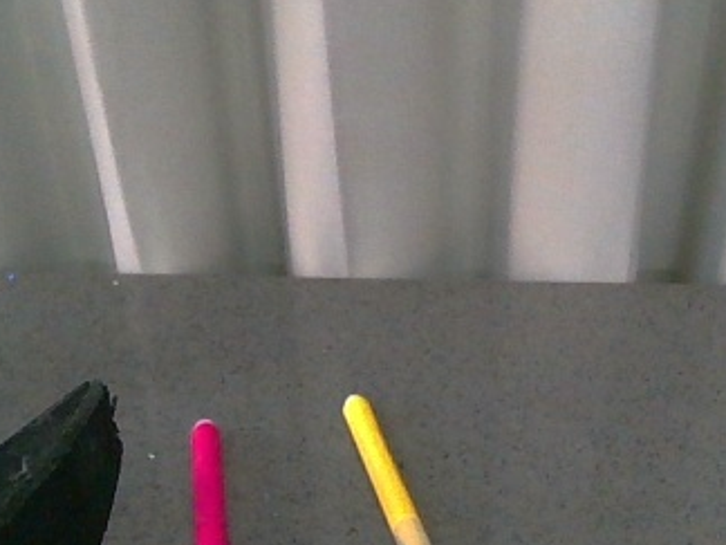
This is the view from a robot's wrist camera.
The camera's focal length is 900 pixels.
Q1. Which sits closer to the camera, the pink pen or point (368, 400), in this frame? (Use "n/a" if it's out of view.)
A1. The pink pen is nearer the lens.

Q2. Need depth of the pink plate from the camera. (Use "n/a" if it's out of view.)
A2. n/a

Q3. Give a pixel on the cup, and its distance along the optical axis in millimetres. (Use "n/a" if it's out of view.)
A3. n/a

